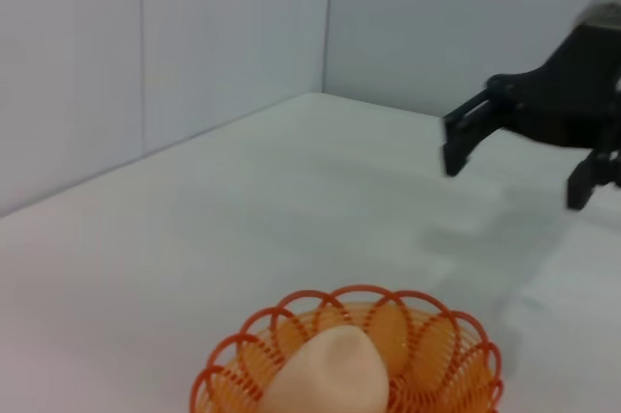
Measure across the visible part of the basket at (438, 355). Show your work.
Physical size ≈ 13.8 cm
Edges: (195, 384), (502, 384)
Size in pixels = 502 − 195 = 307 px
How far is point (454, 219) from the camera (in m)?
0.619
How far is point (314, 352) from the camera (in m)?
0.321
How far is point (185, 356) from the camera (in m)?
0.399
